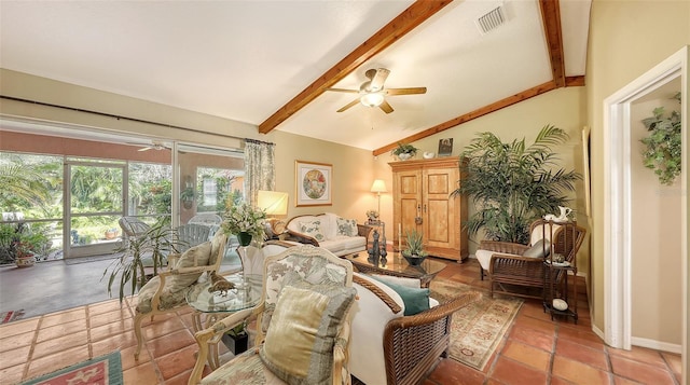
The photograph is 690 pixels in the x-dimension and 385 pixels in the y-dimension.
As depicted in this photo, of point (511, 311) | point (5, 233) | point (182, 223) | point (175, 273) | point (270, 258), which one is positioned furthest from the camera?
point (5, 233)

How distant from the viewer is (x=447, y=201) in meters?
4.59

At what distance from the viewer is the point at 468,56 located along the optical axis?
3070 millimetres

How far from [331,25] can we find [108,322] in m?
3.66

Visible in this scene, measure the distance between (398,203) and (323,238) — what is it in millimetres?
1835

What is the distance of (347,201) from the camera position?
565 cm

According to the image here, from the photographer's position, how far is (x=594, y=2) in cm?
236

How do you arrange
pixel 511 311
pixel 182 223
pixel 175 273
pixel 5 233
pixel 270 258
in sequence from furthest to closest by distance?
pixel 5 233 → pixel 182 223 → pixel 511 311 → pixel 175 273 → pixel 270 258

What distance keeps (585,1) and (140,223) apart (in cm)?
674

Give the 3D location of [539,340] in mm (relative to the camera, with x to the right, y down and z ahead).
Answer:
(1687, 1280, 2123)

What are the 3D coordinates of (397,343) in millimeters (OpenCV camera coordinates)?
(279, 805, 1307)

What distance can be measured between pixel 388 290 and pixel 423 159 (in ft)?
14.1

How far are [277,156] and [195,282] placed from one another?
2.59m

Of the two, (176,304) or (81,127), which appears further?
(81,127)

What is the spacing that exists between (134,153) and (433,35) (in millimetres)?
6562

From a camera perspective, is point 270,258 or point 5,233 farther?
point 5,233

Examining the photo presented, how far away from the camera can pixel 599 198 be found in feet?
7.25

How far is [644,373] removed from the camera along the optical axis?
1706mm

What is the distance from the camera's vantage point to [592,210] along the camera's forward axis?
2.51 m

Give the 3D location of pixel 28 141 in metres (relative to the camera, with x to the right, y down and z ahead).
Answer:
(-5.94, -0.95, 4.60)

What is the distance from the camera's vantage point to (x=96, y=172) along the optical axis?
5.29 metres

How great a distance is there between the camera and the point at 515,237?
152 inches
